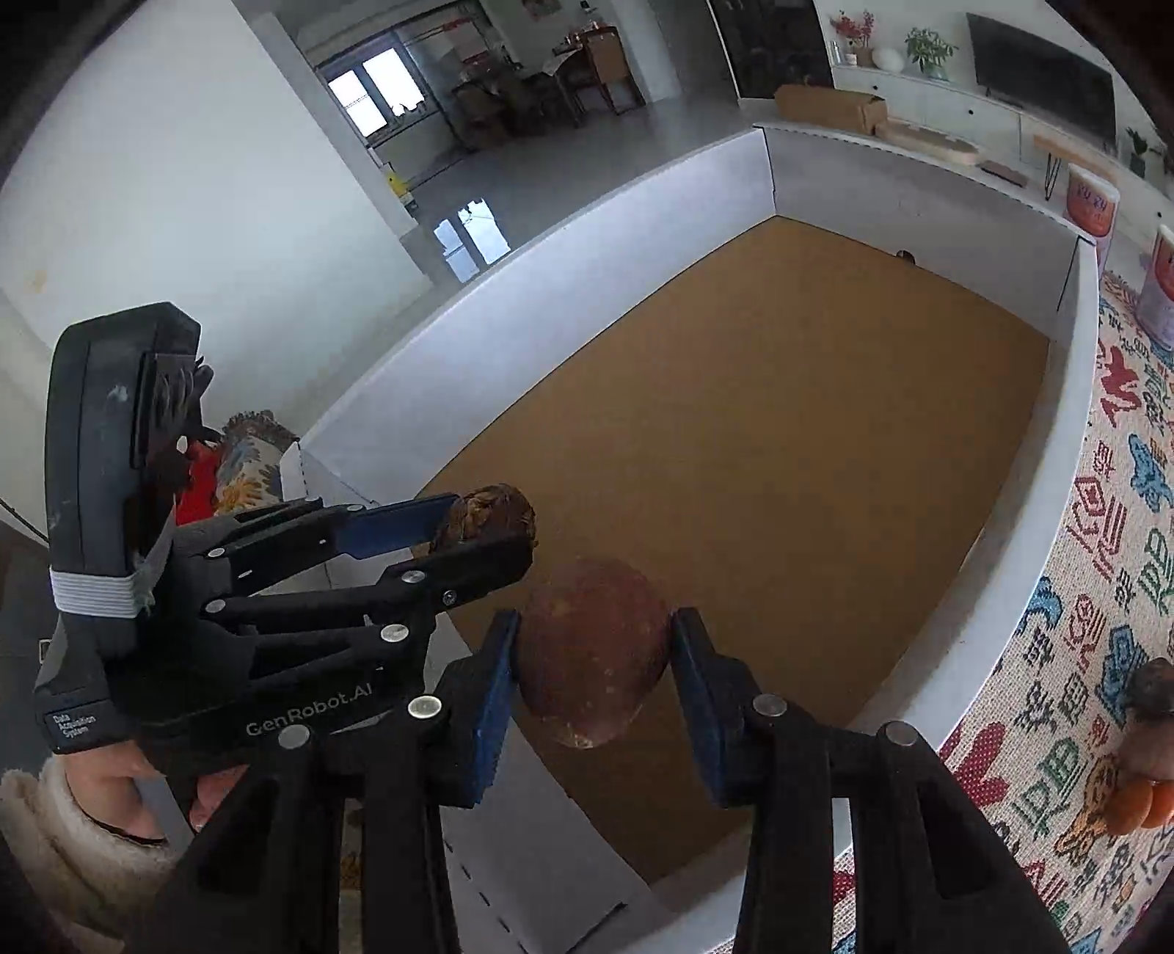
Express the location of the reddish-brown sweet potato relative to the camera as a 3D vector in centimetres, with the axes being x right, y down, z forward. [0.0, 3.5, 10.0]
